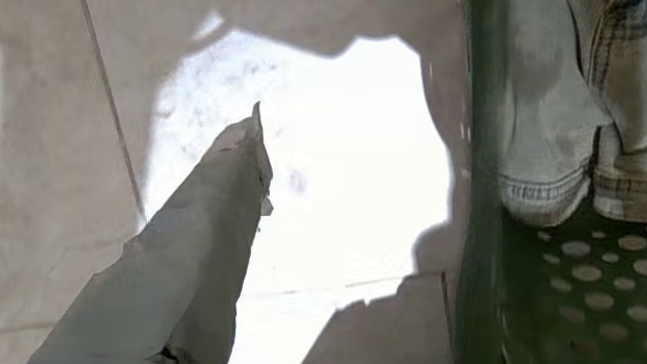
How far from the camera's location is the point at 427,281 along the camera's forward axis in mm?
477

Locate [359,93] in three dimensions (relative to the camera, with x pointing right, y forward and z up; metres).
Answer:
(0.025, 0.446, 0.058)

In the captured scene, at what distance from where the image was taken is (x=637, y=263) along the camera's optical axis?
0.343 m

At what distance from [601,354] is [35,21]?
40.1 cm

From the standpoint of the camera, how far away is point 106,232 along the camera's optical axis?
1.629 feet

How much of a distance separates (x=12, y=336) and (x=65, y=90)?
7.69 inches

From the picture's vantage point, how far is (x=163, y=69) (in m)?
0.460

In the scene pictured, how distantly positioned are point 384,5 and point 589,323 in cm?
23.5

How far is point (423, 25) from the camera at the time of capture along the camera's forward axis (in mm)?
427

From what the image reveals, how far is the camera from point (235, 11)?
0.445 metres

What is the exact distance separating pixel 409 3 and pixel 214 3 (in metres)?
0.125

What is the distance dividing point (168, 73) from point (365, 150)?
0.138m

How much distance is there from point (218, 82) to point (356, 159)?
0.104 meters

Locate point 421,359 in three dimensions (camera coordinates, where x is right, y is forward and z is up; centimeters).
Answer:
(7.4, 49.5, -13.3)

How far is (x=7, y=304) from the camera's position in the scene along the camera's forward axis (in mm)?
523

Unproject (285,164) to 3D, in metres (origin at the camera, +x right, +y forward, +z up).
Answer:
(-0.024, 0.466, 0.012)

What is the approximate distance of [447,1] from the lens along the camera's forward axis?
0.419m

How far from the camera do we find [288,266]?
48.7cm
